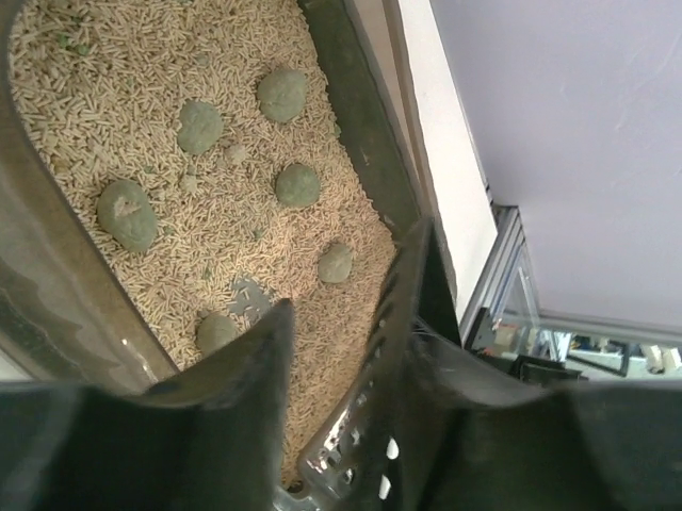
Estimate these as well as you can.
> Is the distance from the camera to the surface at 106,45 smaller than the distance from the camera to the surface at 119,287?
No
> Is the distance from the camera to the surface at 94,305 smaller than the distance from the camera to the surface at 513,241?
Yes
> Is the distance from the camera to the surface at 93,36 smaller than the distance from the camera to the surface at 29,417?
No
